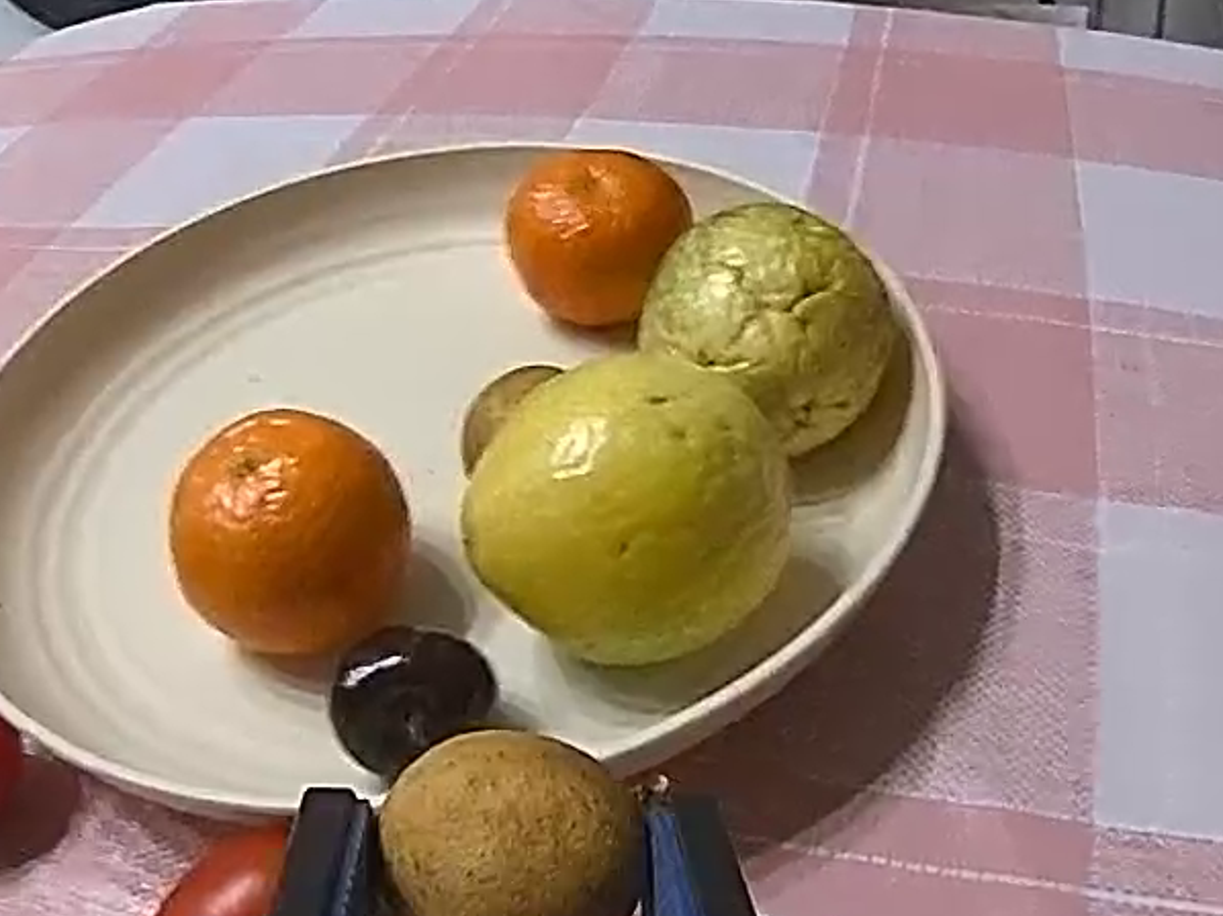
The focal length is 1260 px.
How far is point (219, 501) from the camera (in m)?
0.20
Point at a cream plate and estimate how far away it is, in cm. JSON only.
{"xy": [80, 548], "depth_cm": 25.0}
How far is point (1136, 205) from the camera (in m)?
0.30
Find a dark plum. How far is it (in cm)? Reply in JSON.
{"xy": [412, 692], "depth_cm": 18.5}
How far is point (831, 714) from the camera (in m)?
0.20
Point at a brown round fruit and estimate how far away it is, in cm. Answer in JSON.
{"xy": [510, 865], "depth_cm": 11.2}
